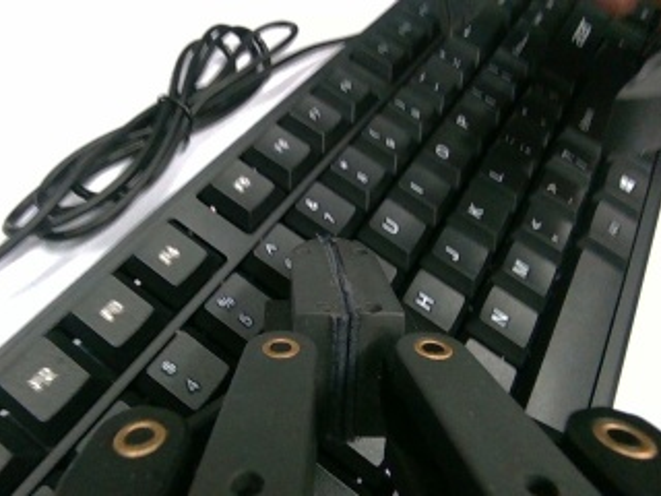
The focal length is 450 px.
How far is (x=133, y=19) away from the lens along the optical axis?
18.1 centimetres

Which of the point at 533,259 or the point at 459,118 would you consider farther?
the point at 459,118

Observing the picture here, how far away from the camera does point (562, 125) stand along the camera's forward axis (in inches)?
7.11

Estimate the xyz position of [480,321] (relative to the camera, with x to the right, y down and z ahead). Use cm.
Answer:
(3.9, 1.9, 12.2)

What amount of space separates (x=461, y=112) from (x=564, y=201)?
0.05 meters

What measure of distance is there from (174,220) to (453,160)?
0.09 meters

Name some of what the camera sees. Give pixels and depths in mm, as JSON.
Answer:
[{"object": "keyboard", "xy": [471, 153], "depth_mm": 153}]

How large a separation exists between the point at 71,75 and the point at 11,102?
2.4 centimetres

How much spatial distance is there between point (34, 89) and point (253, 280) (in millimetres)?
115

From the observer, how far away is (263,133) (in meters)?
0.14

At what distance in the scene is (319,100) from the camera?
5.79 inches

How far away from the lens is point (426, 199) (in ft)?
0.45

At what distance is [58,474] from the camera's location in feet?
0.27

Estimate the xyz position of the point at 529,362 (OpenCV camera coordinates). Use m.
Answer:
(0.053, 0.031, 0.125)

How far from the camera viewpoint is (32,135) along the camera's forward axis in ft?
0.46

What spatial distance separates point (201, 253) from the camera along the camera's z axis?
0.11 metres

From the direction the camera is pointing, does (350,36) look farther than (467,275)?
Yes
